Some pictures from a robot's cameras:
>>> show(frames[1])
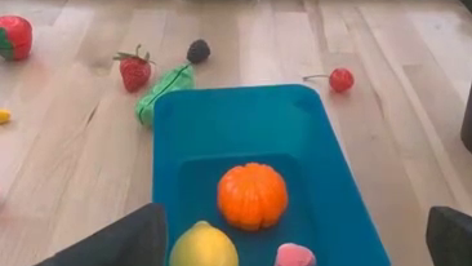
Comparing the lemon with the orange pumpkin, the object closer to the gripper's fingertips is the lemon.
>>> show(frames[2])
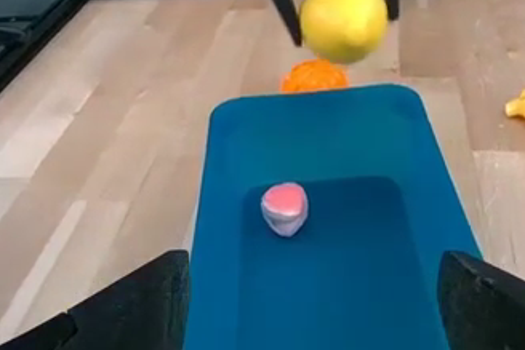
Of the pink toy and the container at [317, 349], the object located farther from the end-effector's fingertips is the pink toy.
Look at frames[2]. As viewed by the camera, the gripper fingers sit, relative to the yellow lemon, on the left.
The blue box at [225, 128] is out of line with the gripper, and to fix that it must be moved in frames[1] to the right.
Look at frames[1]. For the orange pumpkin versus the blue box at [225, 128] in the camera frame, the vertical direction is down.
